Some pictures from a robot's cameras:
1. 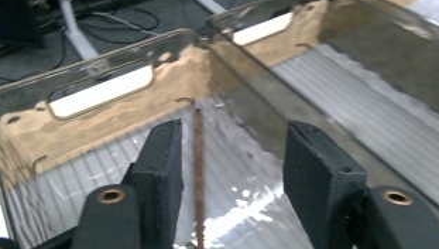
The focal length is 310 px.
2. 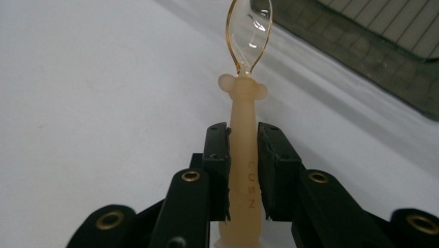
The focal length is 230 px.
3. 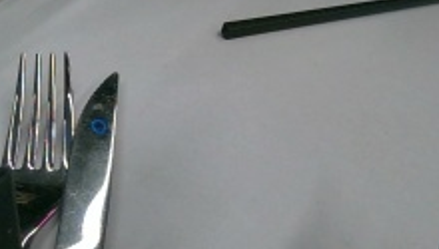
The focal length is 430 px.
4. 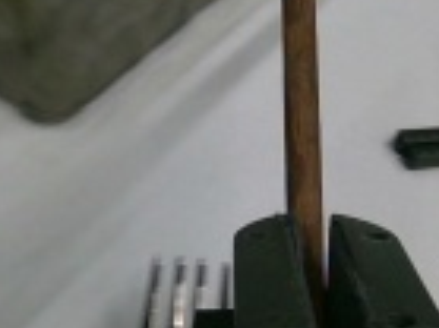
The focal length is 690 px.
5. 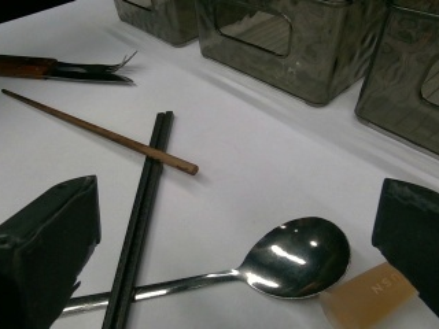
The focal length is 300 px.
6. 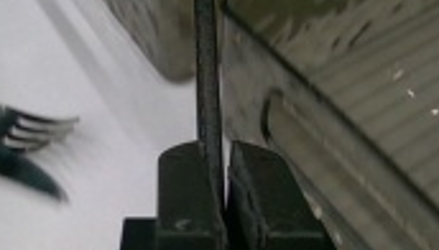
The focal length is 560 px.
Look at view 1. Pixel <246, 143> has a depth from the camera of 241 mm.
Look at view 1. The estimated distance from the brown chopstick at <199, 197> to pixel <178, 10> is 1652 mm.
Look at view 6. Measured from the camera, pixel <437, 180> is 250 mm away.
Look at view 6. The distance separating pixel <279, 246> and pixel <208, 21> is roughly 60 mm.
